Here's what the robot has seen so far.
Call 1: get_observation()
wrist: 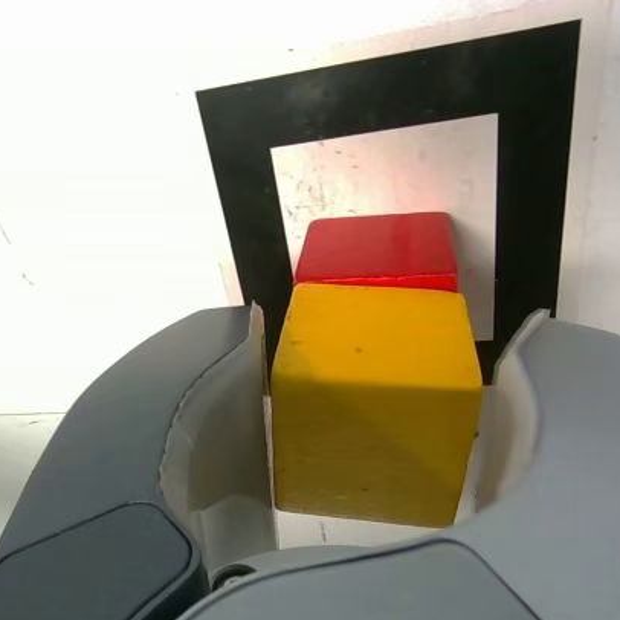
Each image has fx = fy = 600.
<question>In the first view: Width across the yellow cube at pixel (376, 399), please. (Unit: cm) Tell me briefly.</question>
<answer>Something like 3.9 centimetres.</answer>
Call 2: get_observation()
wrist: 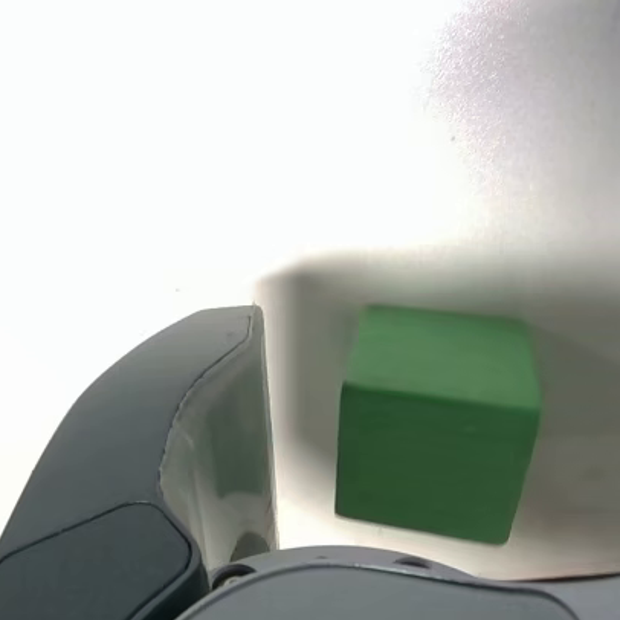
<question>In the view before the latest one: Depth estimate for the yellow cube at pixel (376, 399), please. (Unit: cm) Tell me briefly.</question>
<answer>It's 11.4 centimetres away.</answer>
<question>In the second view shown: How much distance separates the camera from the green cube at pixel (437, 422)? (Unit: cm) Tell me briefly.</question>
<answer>The green cube at pixel (437, 422) sits about 12.4 centimetres away.</answer>
